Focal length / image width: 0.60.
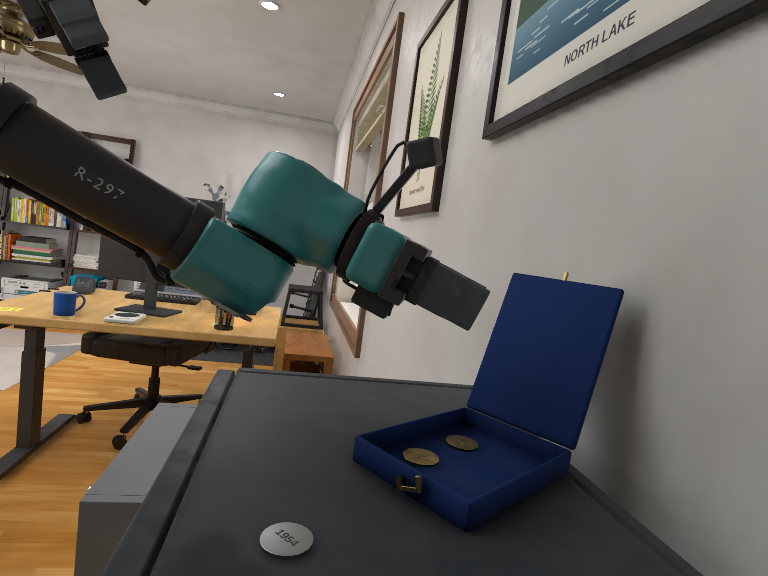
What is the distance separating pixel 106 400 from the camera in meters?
2.953

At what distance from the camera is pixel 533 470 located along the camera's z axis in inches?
14.69

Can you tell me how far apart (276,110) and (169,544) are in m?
5.157

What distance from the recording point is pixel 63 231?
478.2cm

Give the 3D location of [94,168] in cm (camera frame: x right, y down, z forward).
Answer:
(-21.0, -8.7, 34.0)

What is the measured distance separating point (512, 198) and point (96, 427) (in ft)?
8.889

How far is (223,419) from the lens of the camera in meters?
0.444

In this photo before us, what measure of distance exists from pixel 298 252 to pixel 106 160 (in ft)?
0.521

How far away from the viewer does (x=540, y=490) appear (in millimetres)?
388

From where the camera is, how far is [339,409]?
1.673 feet

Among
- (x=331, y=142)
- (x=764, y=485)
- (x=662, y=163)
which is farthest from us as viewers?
(x=331, y=142)

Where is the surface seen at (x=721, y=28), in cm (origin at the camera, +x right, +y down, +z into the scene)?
(28.3, -21.7, 39.2)

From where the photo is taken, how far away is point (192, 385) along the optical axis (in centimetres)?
342.2

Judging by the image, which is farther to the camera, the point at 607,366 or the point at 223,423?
the point at 607,366

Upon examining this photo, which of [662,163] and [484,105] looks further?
[484,105]

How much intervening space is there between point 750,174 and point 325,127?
5.123m

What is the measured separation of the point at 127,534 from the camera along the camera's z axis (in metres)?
0.275

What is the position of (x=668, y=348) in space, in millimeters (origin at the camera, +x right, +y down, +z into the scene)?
(254, 54, 417)

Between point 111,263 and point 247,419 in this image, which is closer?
point 247,419

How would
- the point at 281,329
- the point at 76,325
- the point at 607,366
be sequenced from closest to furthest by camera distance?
the point at 607,366
the point at 76,325
the point at 281,329

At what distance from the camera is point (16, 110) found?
0.314 meters

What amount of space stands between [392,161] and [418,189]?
54.4cm

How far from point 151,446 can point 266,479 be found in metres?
0.799
